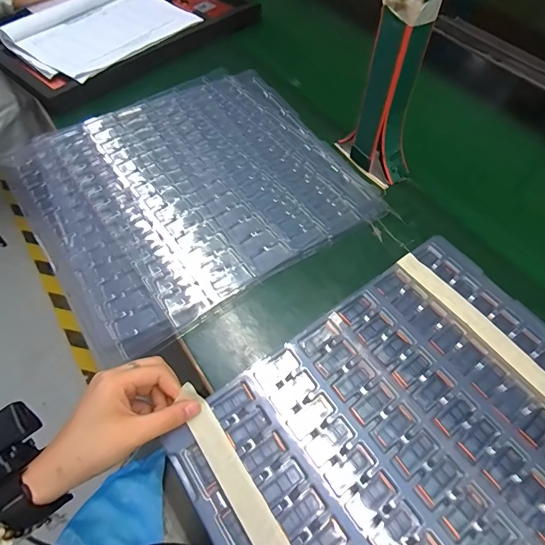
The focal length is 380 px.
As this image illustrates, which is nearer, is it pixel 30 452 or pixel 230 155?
pixel 30 452

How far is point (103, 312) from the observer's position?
438 millimetres

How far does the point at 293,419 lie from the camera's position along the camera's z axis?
1.227 ft

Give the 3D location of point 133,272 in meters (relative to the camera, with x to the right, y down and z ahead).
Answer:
(-0.166, -0.001, 0.466)

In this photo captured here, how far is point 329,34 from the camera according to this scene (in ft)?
5.188

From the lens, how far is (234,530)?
33.5 centimetres

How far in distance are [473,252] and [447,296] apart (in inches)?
4.07

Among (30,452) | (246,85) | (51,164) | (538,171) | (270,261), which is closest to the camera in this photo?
(30,452)

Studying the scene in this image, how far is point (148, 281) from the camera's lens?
1.495ft

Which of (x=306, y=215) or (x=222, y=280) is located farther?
(x=306, y=215)

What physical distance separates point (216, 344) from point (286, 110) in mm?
410

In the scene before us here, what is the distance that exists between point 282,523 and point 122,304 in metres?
0.273

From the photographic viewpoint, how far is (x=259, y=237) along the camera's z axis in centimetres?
48.5

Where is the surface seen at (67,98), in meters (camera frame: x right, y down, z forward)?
(-0.345, -0.295, 0.647)

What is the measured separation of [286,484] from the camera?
35.2 centimetres

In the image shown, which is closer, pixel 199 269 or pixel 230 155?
pixel 199 269

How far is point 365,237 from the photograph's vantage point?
494 millimetres

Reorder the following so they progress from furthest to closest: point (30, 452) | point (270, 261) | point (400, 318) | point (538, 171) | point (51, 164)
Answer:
point (538, 171)
point (51, 164)
point (270, 261)
point (400, 318)
point (30, 452)

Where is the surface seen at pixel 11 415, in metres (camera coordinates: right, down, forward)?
(-0.213, 0.116, 0.332)

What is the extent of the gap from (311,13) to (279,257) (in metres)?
1.529

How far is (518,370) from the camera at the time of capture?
0.391 m

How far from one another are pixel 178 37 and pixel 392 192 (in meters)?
0.526

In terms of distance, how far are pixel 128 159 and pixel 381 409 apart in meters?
0.481
